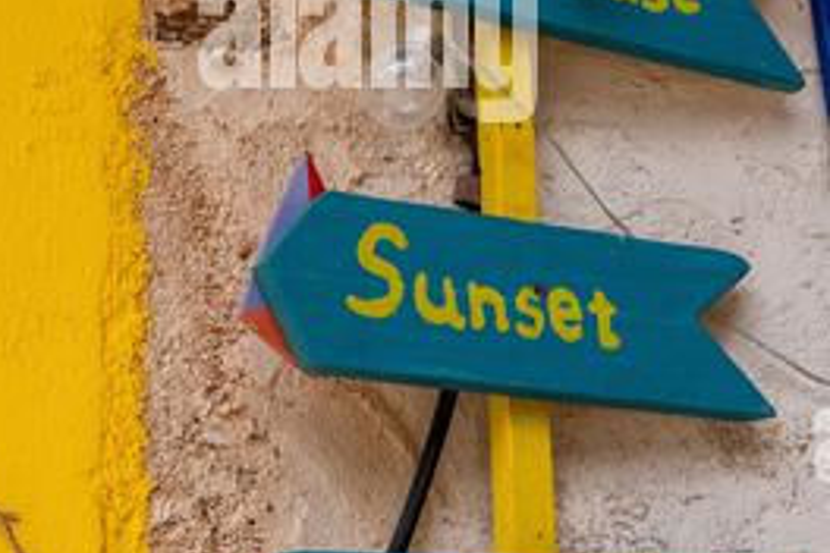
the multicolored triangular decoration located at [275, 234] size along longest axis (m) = 0.13
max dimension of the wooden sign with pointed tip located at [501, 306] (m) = 0.40
